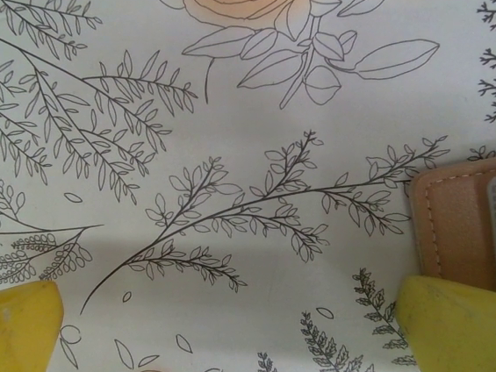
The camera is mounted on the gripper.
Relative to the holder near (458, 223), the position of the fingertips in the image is lower.
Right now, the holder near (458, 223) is 0.062 m from the gripper tips.
